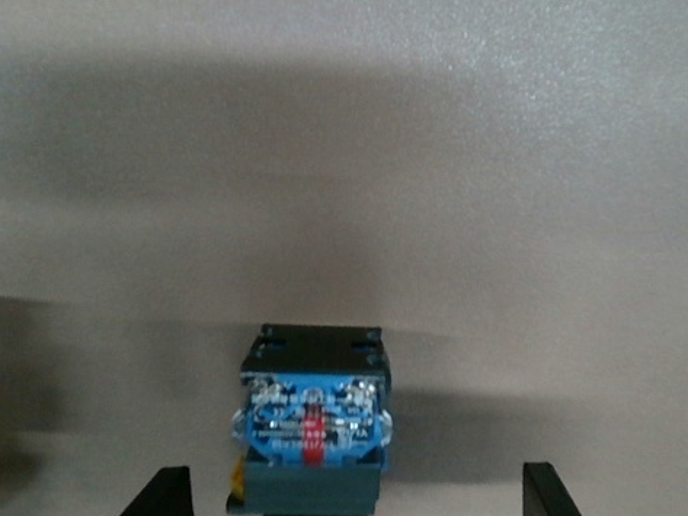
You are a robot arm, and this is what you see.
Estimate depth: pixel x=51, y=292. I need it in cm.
The camera is 15.4 cm from pixel x=51, y=292.
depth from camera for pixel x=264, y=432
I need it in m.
It's about 0.133 m away.
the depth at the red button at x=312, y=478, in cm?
The depth is 13.5 cm.
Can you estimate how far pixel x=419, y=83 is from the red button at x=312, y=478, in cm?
Close to 9.8 cm.
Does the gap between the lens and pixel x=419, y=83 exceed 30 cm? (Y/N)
N
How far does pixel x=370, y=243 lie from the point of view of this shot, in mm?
Depth: 146 mm.
